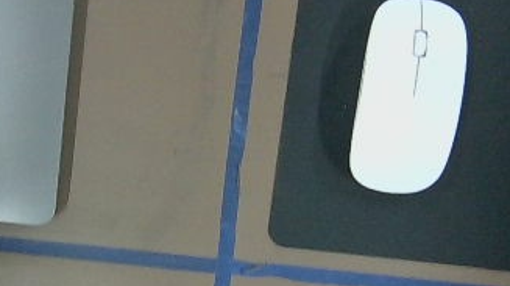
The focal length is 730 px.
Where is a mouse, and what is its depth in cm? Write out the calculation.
Location: (410, 91)
Edges: (359, 87), (460, 104)
Span in the image = sqrt((460 - 359)**2 + (104 - 87)**2) = 102 px
True span ~ 5.9 cm
Depth = focal length * true span / span in the image = 730 * 5.9 / 102 = 42.2 cm
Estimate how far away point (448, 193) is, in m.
0.444
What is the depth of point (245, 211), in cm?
44.5
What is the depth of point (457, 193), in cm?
44.4
